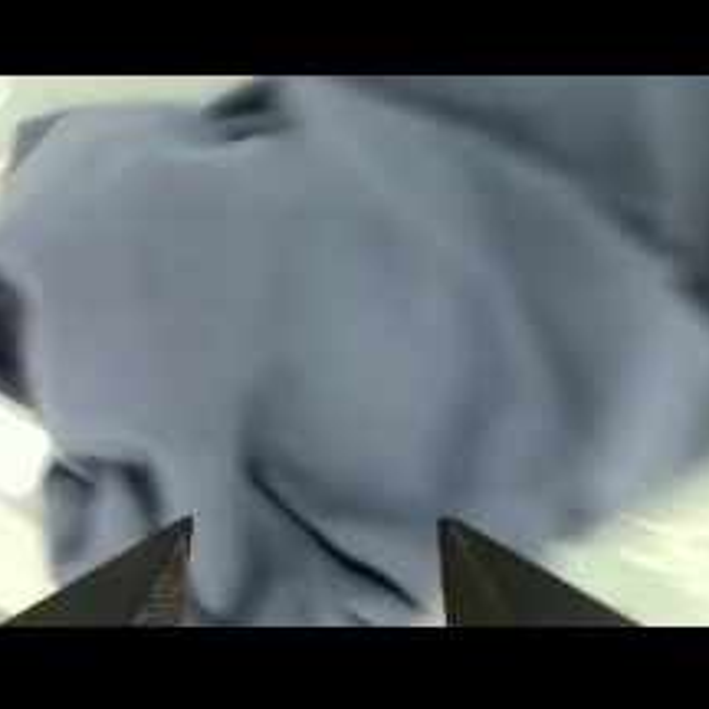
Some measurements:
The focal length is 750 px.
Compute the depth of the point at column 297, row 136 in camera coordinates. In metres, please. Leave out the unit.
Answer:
0.272
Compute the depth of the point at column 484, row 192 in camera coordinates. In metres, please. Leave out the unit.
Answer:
0.263
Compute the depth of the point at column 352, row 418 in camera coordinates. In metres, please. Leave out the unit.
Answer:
0.282
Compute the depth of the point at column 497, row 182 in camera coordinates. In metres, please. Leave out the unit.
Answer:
0.262
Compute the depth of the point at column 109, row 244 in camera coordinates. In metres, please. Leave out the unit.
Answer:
0.286
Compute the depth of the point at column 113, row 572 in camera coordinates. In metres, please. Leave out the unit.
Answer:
0.149
